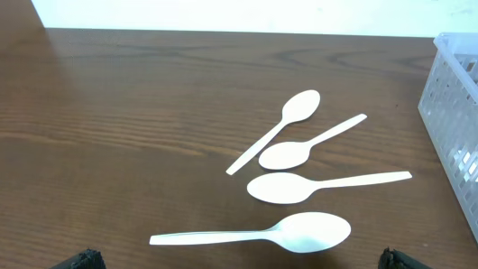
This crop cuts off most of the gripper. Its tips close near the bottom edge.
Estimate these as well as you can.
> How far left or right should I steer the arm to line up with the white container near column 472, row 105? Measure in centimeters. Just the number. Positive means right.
19.9
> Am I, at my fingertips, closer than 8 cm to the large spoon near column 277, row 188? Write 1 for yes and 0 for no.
0
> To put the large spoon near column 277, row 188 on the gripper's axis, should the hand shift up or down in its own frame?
down
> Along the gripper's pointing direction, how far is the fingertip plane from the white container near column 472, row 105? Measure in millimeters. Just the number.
173
